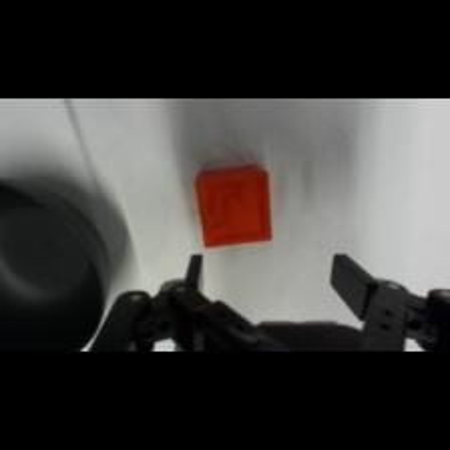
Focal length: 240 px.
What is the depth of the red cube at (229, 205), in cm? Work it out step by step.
Real size ≈ 5.2 cm
Opposite edges: (199, 209), (269, 201)
Apparent size = sqrt((269 - 199)^2 + (209 - 201)^2) = 70 px
Depth = focal length * real size / apparent size = 240 * 5.2 / 70 = 17.8 cm
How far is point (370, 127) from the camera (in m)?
0.213
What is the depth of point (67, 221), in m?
0.175
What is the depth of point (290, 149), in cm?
21.8
